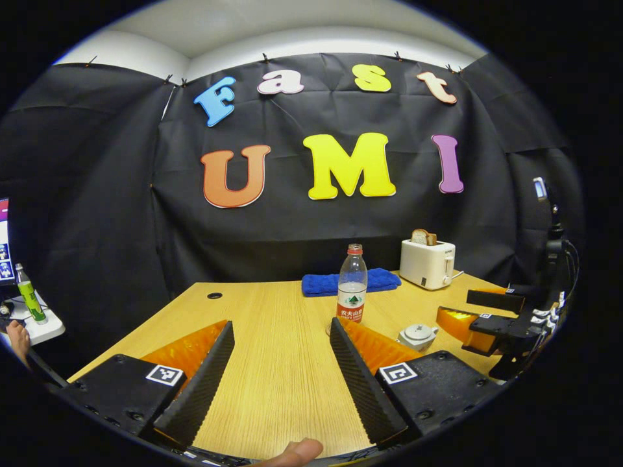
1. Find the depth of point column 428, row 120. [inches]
approx. 28.1 in
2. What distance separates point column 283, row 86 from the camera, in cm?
approx. 69.9 cm
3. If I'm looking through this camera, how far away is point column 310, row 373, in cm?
approx. 26.7 cm
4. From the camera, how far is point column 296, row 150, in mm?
approx. 724 mm
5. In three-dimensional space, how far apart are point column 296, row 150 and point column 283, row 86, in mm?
approx. 402 mm
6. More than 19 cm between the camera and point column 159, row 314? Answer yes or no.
yes
